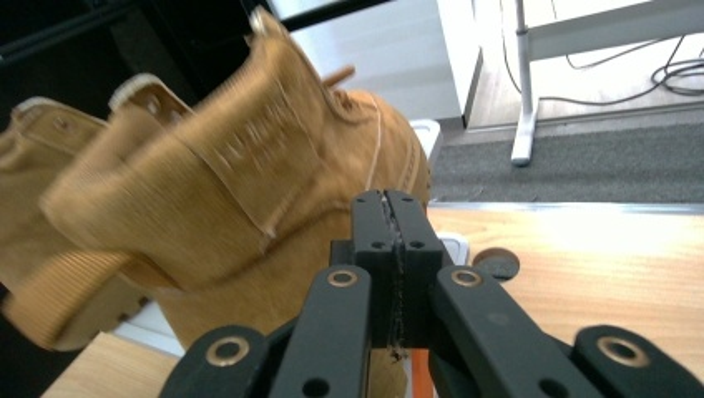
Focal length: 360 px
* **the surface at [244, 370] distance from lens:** 5.2 centimetres
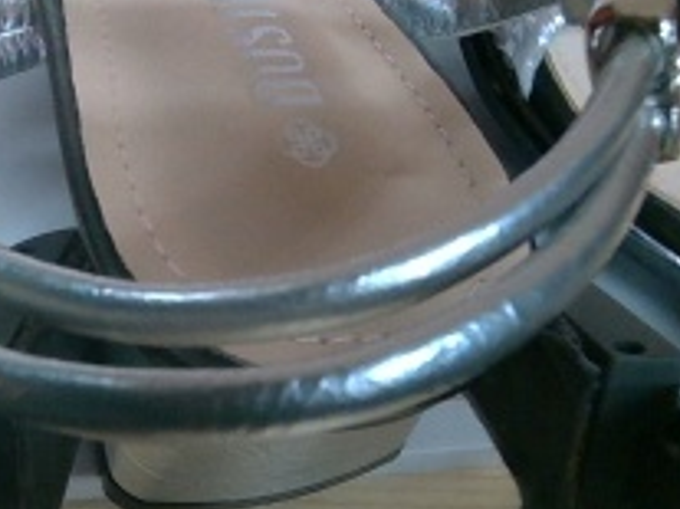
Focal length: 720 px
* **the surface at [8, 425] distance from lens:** 6.7 centimetres
